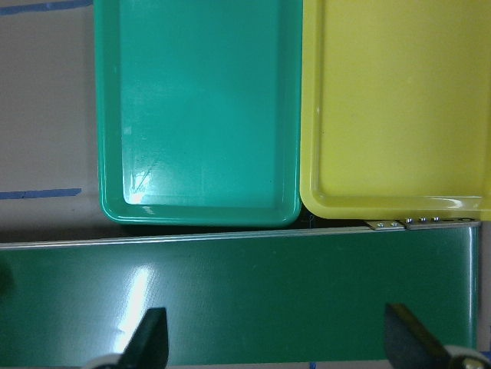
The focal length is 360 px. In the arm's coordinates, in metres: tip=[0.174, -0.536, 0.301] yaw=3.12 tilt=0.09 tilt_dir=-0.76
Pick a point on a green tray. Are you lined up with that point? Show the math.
Green tray: at (198, 76)
Going straight down, the gripper lands at: (272, 219)
Offset right in the picture ≈ -0.090 m
Offset up in the picture ≈ 0.180 m
Picture right, in the arm's axes = (cos(yaw), sin(yaw)) = (cos(3.12), sin(3.12)) = (-1.000, 0.022)
Picture up, in the arm's axes = (-sin(yaw), cos(yaw)) = (-0.022, -1.000)
Move = offset right × picture right + offset up × picture up = -0.090 × (-1.000, 0.022) + 0.180 × (-0.022, -1.000) = (0.086, -0.182) m
Goal = tip + move = (0.174, -0.536) + (0.086, -0.182) = (0.260, -0.718) m
Length of the move = √(0.086² + (-0.182)²) = 0.201 m
Lined up (within 0.02 m)? 0.201 ≥ 0.02, so no
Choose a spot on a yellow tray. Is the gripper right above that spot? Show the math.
Yellow tray: at (396, 84)
Going straight down, the gripper lands at: (272, 219)
Offset right in the picture ≈ 0.154 m
Offset up in the picture ≈ 0.162 m
Picture right, in the arm's axes = (cos(yaw), sin(yaw)) = (cos(3.12), sin(3.12)) = (-1.000, 0.022)
Picture up, in the arm's axes = (-sin(yaw), cos(yaw)) = (-0.022, -1.000)
Move = offset right × picture right + offset up × picture up = 0.154 × (-1.000, 0.022) + 0.162 × (-0.022, -1.000) = (-0.158, -0.159) m
Goal = tip + move = (0.174, -0.536) + (-0.158, -0.159) = (0.016, -0.695) m
Length of the move = √((-0.158)² + (-0.159)²) = 0.224 m
Lined up (within 0.02 m)? 0.224 ≥ 0.02, so no
